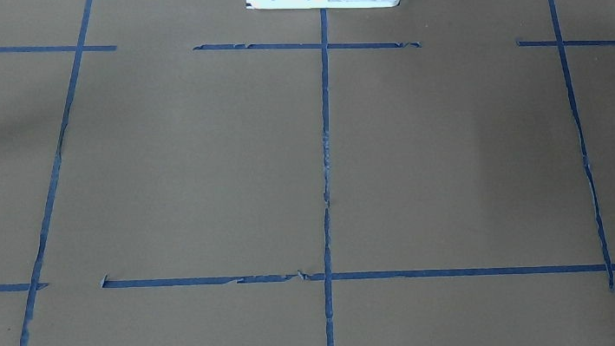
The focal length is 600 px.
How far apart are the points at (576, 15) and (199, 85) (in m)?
0.654
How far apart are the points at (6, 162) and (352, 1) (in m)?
0.595
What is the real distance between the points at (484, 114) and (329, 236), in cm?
32.3
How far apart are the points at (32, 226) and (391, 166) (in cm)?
51.8
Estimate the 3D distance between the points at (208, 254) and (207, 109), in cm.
23.7
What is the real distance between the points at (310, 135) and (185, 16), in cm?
31.6
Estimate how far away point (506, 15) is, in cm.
103.9
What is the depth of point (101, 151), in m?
0.894
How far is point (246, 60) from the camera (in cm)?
97.2
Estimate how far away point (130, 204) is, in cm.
86.3
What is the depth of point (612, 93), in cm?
98.0
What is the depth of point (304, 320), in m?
0.807
